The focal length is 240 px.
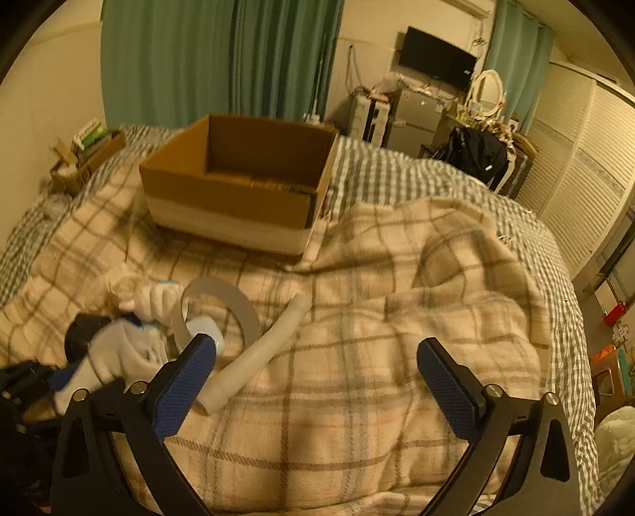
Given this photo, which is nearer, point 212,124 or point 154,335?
point 154,335

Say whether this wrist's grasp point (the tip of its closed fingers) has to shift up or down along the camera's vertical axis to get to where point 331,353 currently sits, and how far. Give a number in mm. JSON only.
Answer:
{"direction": "down", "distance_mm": 34}

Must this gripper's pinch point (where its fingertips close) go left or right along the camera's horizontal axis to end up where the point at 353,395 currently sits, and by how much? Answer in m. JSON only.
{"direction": "right", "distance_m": 0.024}

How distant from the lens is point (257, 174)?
1.319ft

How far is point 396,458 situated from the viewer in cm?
13.2

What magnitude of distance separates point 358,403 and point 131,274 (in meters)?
0.247

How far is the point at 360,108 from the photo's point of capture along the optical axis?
5.140 feet

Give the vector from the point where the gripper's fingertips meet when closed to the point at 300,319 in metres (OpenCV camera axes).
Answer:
(-0.018, 0.018, 0.117)

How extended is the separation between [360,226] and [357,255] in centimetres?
5.1

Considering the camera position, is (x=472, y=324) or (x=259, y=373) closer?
(x=259, y=373)

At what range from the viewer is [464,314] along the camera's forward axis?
21.4cm

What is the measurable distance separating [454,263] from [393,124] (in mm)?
1865

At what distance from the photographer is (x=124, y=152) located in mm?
343

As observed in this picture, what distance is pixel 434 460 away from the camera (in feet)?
0.412

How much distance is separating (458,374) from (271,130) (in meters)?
0.390

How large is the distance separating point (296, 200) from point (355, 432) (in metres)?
0.200

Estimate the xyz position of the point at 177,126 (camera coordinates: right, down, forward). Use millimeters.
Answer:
(-856, -863, 1148)

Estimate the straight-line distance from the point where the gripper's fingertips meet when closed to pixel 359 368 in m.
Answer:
0.067

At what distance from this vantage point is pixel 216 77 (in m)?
1.413

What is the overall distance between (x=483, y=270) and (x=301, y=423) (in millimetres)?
260

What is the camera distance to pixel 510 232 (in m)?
0.412

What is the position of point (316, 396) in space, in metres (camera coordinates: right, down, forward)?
(0.000, 0.089, 0.151)

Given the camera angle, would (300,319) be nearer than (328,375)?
No

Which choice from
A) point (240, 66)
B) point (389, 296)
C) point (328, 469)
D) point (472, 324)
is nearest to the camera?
point (328, 469)

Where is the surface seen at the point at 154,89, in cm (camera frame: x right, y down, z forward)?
(-82.4, -90.1, 78.8)

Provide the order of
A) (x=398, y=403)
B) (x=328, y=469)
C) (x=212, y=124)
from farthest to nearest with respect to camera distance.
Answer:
(x=212, y=124), (x=398, y=403), (x=328, y=469)

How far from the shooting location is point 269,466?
4.33 inches
